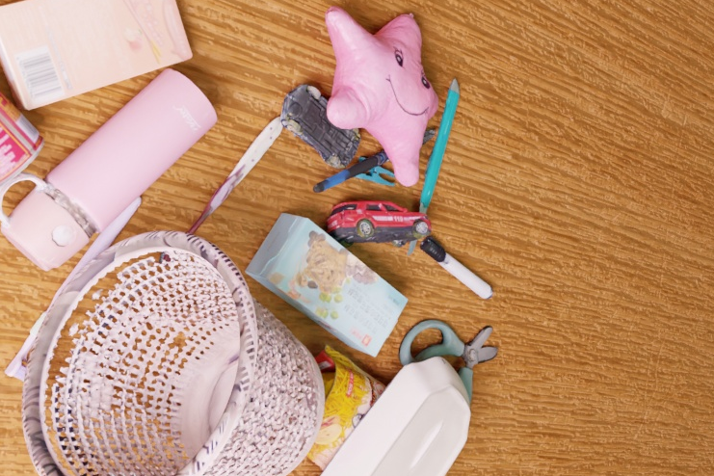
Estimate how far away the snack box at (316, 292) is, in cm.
92.5
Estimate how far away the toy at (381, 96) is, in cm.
91.2
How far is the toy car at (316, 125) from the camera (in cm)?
90.0
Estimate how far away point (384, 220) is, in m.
0.929
